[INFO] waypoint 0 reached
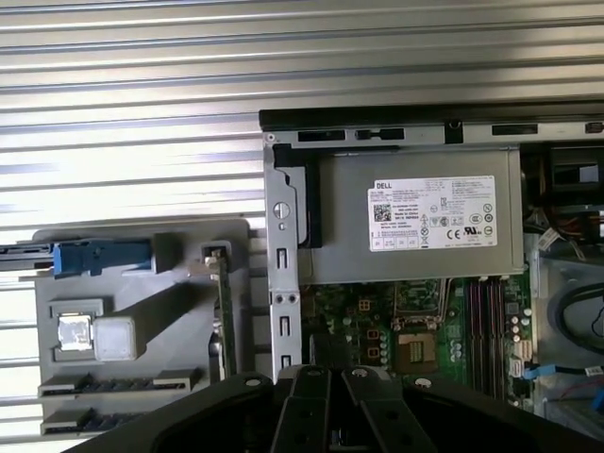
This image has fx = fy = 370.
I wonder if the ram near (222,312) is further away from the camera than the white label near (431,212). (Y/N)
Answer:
Y
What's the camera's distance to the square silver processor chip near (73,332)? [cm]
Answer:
36
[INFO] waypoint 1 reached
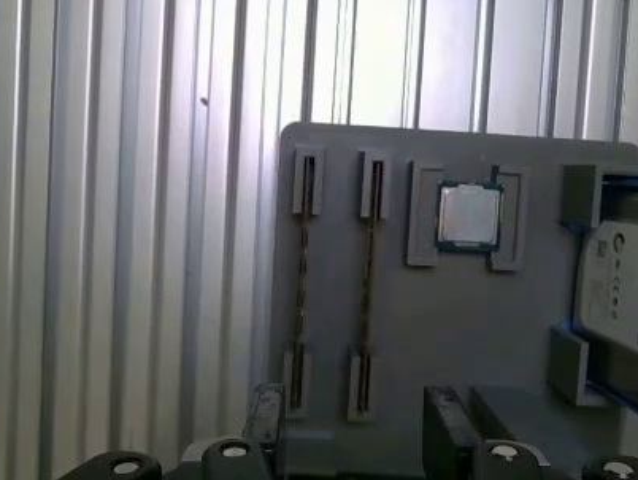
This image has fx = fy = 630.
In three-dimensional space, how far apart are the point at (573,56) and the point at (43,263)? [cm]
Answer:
32
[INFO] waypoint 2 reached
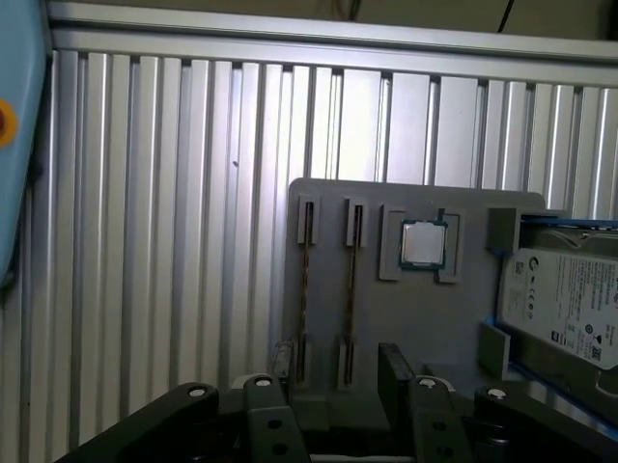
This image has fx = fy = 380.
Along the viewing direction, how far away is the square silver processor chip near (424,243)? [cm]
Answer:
29
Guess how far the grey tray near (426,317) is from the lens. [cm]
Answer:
30
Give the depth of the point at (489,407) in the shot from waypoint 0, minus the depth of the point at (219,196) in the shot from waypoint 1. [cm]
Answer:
-26
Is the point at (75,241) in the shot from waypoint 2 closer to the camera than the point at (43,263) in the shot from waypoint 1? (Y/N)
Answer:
Y
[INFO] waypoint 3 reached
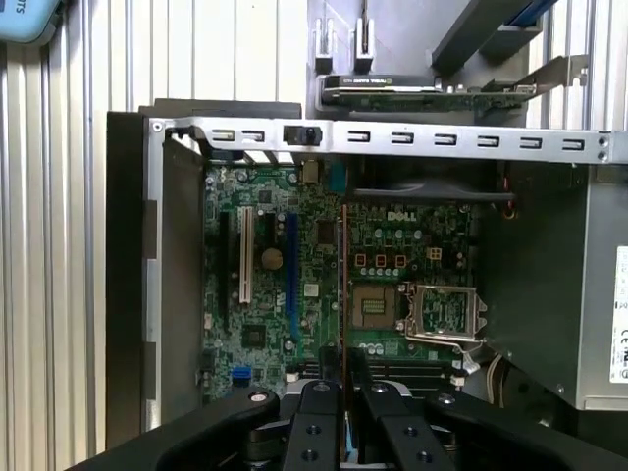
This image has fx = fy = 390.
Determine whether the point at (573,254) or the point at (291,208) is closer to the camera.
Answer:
point at (573,254)
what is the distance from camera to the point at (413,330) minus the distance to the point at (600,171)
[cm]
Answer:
14
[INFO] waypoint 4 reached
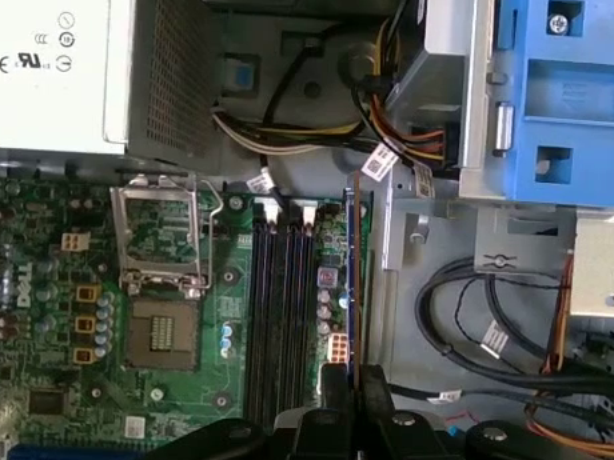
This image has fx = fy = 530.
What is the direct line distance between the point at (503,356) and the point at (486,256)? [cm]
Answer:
8
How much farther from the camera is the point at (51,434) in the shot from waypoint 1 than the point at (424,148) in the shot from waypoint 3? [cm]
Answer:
17
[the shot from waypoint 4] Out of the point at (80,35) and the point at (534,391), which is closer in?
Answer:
point at (80,35)
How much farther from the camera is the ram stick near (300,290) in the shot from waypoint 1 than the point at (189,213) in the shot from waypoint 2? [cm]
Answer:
5
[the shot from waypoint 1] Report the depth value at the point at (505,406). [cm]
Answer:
34
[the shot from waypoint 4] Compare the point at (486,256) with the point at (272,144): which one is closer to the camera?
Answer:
point at (486,256)
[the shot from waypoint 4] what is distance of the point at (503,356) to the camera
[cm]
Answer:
31
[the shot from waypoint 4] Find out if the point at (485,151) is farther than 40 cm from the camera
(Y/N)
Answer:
N
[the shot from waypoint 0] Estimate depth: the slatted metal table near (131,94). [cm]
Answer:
38
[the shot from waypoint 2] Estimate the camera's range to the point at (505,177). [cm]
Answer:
31
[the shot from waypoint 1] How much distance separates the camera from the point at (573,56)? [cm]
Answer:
35
